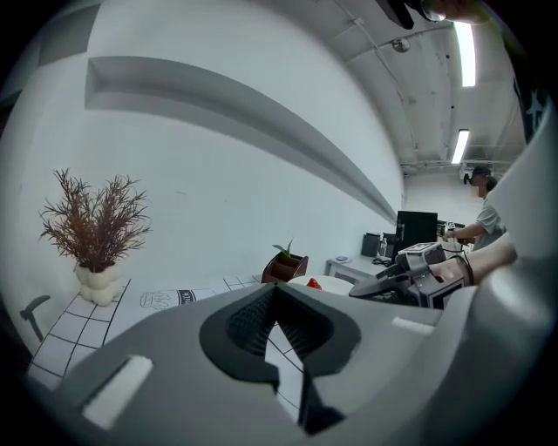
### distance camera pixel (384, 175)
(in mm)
The camera is 1273 mm from pixel (384, 175).

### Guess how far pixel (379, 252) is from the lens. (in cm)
That's 126.1 cm.

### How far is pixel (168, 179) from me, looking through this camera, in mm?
Roughly 360 mm.

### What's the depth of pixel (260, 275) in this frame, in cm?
I'd say 50.3 cm.

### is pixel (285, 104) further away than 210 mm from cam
Yes.

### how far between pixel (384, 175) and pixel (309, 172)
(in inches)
Roughly 49.4 in in a straight line.

